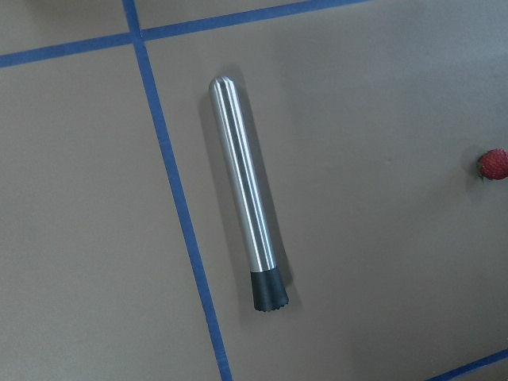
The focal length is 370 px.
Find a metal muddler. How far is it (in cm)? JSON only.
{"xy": [268, 291], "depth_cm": 32.3}
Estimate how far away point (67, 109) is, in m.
0.310
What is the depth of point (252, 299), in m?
0.346
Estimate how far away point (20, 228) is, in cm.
30.7
